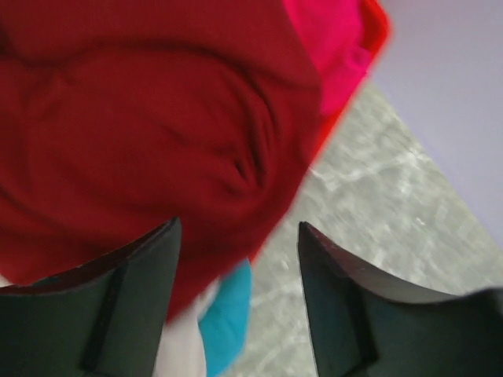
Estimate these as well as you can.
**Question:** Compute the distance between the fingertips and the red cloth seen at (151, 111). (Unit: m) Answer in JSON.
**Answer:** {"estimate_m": 0.096}

